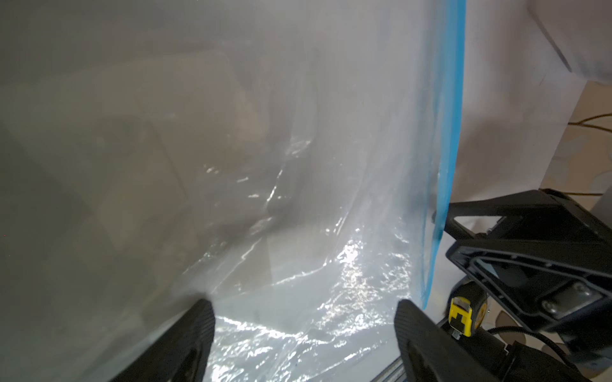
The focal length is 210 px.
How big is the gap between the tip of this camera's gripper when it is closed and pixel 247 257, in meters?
0.04

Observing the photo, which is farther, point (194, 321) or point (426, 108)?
point (426, 108)

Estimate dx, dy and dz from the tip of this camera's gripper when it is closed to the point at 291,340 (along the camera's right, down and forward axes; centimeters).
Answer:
(-0.9, 4.1, 4.6)

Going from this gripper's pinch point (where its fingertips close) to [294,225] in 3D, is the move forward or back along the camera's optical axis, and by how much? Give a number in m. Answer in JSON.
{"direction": "forward", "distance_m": 0.018}

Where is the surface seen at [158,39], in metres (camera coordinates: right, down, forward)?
(-0.043, -0.041, 0.062)

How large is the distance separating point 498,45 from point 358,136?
0.529 feet

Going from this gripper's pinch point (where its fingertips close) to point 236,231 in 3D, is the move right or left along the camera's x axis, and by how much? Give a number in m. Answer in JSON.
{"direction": "left", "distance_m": 0.030}

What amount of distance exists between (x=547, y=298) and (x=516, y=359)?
0.28 metres

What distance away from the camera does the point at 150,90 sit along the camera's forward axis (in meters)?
0.06

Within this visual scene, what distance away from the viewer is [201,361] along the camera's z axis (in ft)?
0.28

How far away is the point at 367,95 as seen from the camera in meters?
0.11

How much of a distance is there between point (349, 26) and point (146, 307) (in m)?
0.14

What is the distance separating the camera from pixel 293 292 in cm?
12.7

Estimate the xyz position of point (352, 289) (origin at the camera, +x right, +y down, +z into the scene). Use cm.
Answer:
(3.6, 7.1, 16.3)

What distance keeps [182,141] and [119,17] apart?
0.107 ft

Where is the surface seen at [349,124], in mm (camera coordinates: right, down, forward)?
(23, -32, 110)

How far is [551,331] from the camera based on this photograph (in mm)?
143

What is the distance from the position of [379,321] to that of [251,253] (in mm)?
173

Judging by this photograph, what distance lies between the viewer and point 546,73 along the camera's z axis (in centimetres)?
25.8

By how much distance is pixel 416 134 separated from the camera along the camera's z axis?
0.14m

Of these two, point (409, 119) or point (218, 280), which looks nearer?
point (218, 280)

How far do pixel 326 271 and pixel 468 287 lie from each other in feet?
1.06

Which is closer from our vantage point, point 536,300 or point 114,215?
point 114,215

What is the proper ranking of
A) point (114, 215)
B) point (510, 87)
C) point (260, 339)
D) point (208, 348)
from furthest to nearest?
point (510, 87) > point (260, 339) > point (208, 348) > point (114, 215)

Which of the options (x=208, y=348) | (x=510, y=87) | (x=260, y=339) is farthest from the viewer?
(x=510, y=87)

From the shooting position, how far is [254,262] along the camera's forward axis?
10.5 centimetres

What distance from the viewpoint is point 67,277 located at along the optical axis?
0.07 meters
